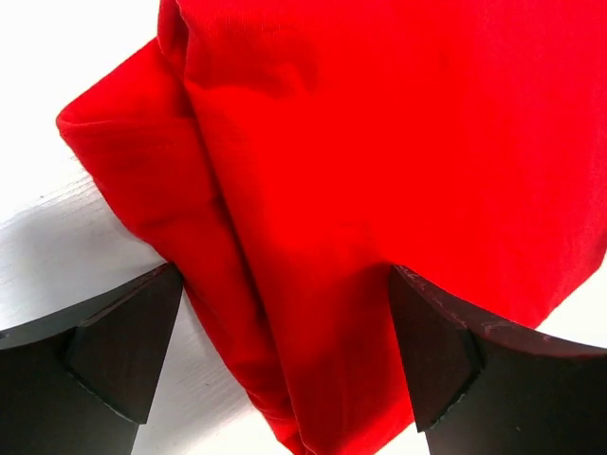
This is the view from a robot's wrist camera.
**From the camera's viewpoint, is pixel <155, 145> closer in than pixel <106, 336>?**
No

**quick check: pixel <411, 294> or pixel <252, 351> closer to cam? Answer in a sentence.**
Pixel <411, 294> is in front.

**Along the viewing direction, how far away is pixel <289, 180>? No need to be exact. Tell me briefly.**
Around 5 in.

**For the log: distance between pixel <245, 27> and pixel <155, 145>? No need to be exact. Tell me briefly.**
Best guess: 2 in.

**Need depth of pixel <245, 27> from the camera. No need to be exact. Tell me briefly.**
4 in from the camera.

